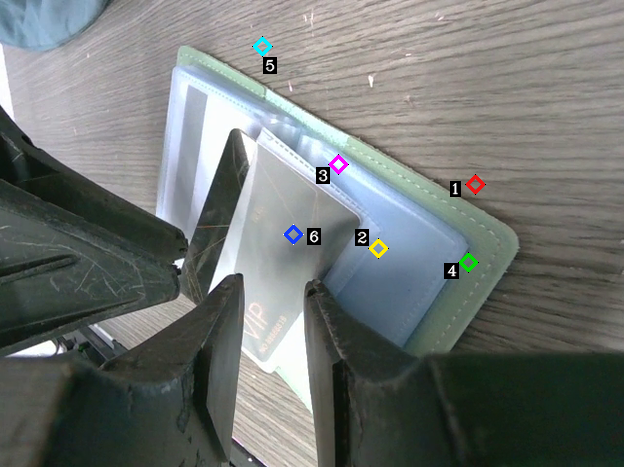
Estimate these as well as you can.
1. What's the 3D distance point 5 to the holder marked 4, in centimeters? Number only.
10.7
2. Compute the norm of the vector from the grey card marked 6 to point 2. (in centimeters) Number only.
3.2
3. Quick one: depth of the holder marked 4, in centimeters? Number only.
11.0
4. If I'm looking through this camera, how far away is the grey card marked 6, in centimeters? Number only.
14.4
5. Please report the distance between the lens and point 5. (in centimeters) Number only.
15.6
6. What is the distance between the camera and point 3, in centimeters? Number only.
13.0
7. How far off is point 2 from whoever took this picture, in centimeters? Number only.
12.6
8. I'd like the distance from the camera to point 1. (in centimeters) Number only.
11.0
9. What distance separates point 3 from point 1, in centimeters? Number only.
4.0
